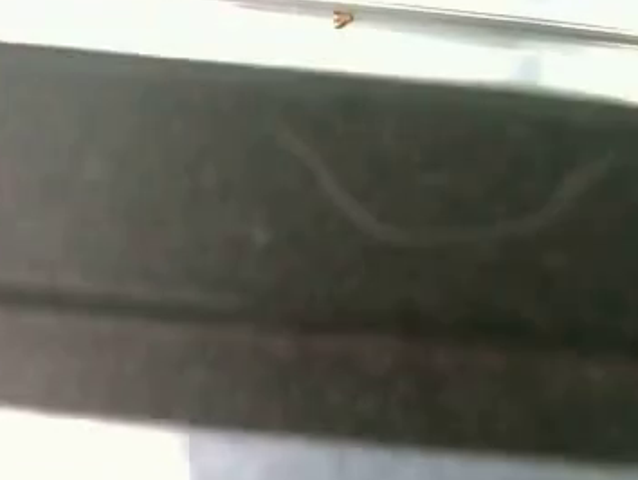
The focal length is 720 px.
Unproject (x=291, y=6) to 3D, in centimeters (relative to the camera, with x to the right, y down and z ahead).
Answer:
(-0.8, -6.9, 21.5)

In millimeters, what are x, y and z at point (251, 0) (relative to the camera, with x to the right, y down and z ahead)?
(-20, -71, 216)

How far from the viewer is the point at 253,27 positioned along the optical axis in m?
0.216

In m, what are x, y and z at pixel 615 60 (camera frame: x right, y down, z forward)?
(0.088, -0.053, 0.209)

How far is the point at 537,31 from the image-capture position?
0.688 ft

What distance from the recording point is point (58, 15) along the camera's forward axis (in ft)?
0.717

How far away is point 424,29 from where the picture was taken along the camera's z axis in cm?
21.3

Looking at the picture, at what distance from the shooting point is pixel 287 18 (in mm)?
216

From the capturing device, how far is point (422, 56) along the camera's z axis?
21.2cm

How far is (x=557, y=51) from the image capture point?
21.0 centimetres

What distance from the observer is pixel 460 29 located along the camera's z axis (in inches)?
8.36

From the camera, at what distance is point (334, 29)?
0.215 meters
